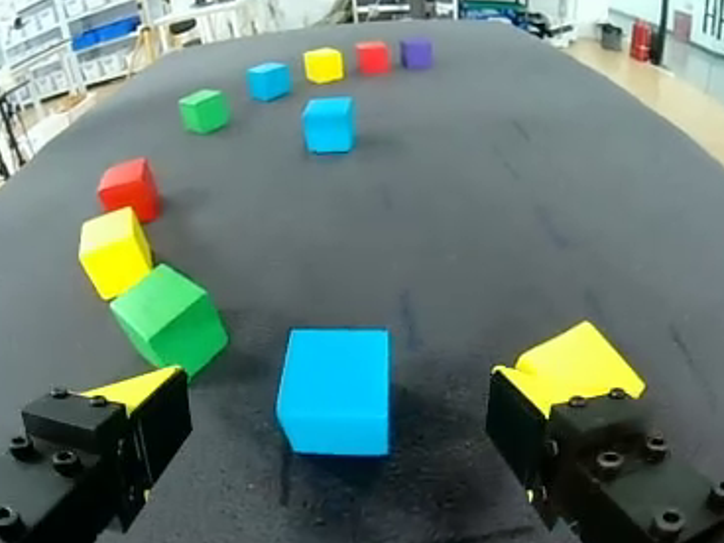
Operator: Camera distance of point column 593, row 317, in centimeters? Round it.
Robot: 16
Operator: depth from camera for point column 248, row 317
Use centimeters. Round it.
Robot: 17
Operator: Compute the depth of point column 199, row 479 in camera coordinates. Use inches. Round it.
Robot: 5
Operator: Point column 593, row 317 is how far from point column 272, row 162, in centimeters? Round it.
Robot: 22
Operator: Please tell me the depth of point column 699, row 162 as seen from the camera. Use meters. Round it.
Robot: 0.25
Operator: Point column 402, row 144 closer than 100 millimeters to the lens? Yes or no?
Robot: No
